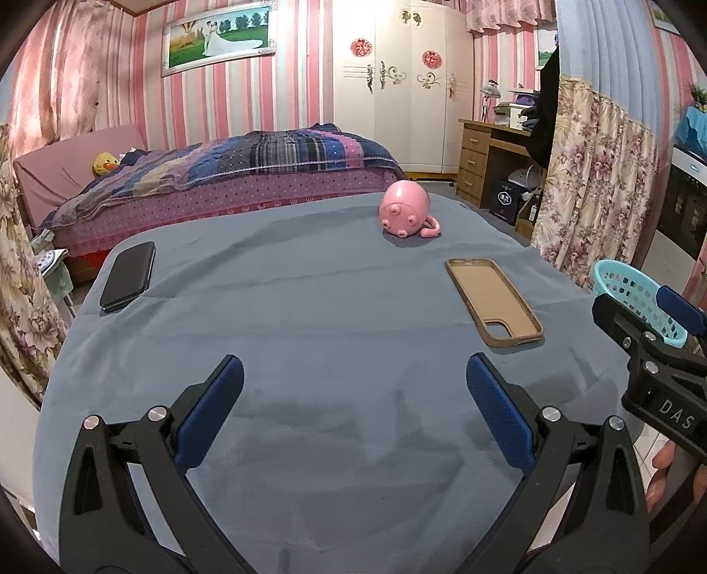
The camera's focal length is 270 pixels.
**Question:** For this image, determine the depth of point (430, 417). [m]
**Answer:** 0.17 m

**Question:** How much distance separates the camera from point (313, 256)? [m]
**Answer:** 0.36 m

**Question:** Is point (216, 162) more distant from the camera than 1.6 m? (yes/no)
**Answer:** no

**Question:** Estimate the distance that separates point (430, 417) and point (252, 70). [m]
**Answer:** 3.33 m

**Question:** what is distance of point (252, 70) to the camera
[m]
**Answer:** 2.17 m

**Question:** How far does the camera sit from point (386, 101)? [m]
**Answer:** 2.23 m

